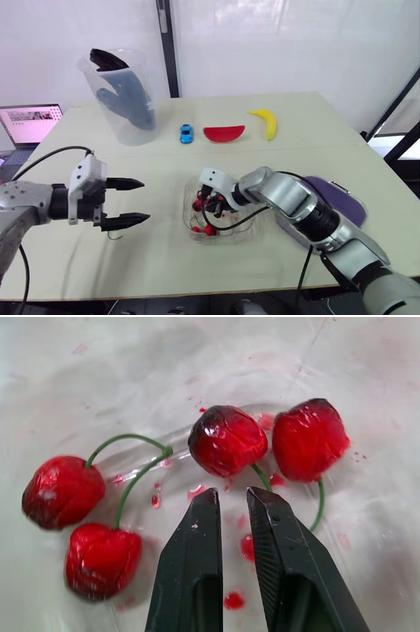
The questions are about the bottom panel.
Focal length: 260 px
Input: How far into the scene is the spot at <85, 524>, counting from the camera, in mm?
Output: 109 mm
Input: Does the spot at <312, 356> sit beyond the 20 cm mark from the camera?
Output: nope
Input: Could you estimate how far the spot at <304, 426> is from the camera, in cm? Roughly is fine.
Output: 10 cm
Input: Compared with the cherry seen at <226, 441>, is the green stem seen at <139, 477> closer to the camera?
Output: nope
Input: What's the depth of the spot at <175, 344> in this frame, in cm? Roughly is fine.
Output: 13 cm
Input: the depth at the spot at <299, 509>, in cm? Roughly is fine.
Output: 11 cm
